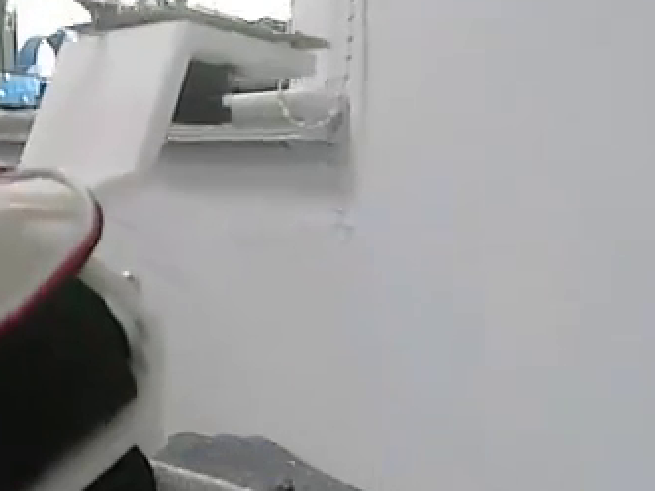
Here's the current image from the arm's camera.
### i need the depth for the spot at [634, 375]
41.8 cm

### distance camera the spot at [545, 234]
45.2 cm

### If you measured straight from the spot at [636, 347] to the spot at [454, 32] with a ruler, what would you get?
19.5 cm

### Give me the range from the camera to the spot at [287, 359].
60.8 cm

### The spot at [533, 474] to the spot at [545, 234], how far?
12.6 cm

